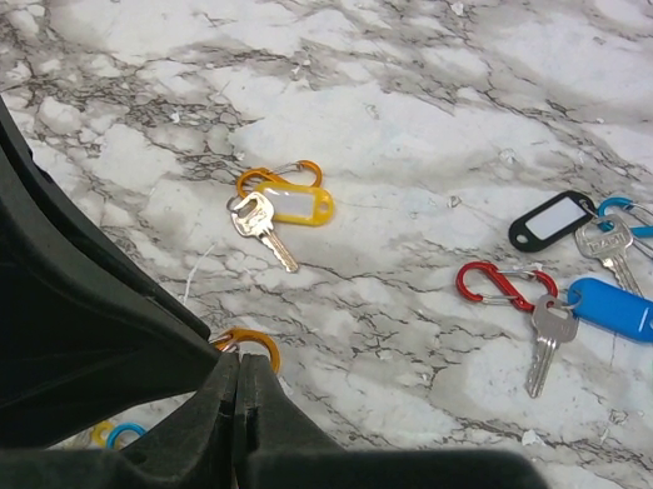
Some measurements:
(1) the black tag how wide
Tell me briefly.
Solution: Roughly 2.1 centimeters.
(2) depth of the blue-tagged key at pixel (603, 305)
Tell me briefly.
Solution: 24.6 centimeters from the camera.
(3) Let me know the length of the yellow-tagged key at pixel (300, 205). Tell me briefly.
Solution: Around 3.8 centimeters long.
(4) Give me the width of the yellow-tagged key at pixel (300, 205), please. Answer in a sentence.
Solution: I'd put it at 2.3 centimeters.
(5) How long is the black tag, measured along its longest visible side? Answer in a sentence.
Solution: I'd guess 5.0 centimeters.
